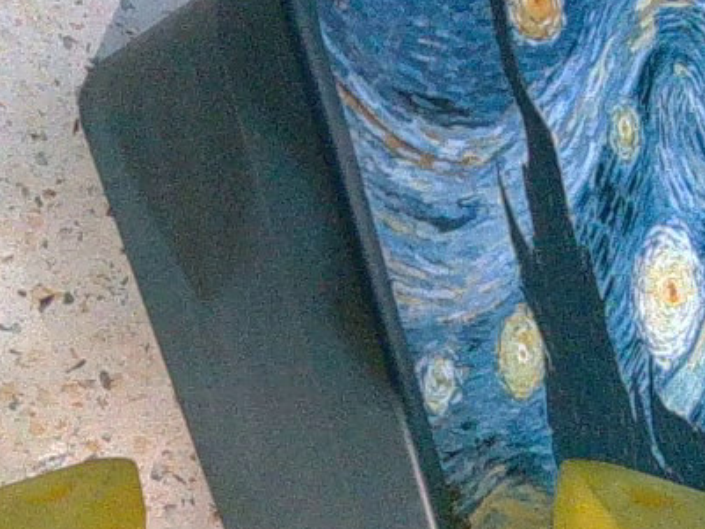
Behind the box at column 600, row 176, at a greater camera distance, sits pixel column 67, row 174, by 24 mm.
Straight-line distance, the box at column 600, row 176 to pixel column 67, row 174: 93 mm.
The photo places pixel column 537, row 408 at a depth of 92 mm.
Relative to the camera, pixel column 16, row 422 sits at a depth of 120 mm.
Seen from the camera, pixel column 176, row 134 lies at a depth of 99 mm.
Relative to the camera, pixel column 206, row 292 sits at a depth of 108 mm.
Relative to the camera, pixel column 586, row 88 sits at a depth of 98 mm.
